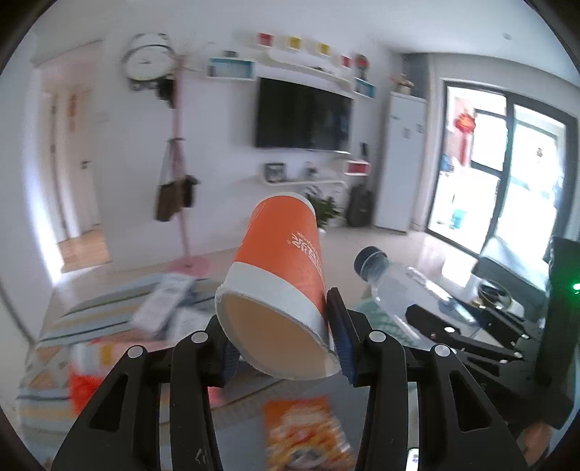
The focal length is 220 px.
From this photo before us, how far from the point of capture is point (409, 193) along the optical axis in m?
2.33

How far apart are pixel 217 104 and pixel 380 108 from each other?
192.1cm

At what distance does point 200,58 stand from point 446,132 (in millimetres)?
2956

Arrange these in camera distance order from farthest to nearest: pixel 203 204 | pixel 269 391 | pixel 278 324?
1. pixel 203 204
2. pixel 269 391
3. pixel 278 324

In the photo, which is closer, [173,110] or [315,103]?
[173,110]

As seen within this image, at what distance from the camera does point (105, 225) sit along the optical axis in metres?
1.30

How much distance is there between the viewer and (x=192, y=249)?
1792mm

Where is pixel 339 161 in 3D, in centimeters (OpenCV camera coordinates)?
(51.2, -81.9, 220.0)

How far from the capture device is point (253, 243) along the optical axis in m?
0.10

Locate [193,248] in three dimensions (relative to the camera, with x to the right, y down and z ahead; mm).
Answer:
(-826, 74, 1790)

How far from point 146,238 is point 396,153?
2.62 meters

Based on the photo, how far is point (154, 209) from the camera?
147.1cm

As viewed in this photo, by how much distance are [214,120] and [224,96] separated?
0.21 metres

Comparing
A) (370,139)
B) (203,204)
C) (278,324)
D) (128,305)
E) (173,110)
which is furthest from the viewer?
(370,139)

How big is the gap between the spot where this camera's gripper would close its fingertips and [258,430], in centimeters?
18.5

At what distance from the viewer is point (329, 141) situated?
201.7 cm

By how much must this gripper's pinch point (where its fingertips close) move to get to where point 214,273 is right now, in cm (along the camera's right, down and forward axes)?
(-57.3, 22.0, 148.0)

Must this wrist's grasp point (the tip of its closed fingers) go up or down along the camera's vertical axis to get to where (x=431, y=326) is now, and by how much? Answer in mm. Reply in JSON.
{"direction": "down", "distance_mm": 30}

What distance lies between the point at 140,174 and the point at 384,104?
270.5 cm

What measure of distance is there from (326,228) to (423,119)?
1742 mm

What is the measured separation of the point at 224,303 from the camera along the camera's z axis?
0.08 m

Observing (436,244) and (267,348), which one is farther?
(436,244)

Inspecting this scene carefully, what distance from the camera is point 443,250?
226.2 centimetres

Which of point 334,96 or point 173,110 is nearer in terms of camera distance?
point 173,110

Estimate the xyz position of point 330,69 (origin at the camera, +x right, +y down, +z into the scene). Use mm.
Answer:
(399, -1683, 1696)

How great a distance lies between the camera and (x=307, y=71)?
158.0 centimetres

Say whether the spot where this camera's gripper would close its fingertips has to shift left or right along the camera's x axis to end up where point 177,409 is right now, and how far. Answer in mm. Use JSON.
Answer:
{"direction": "left", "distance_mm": 30}
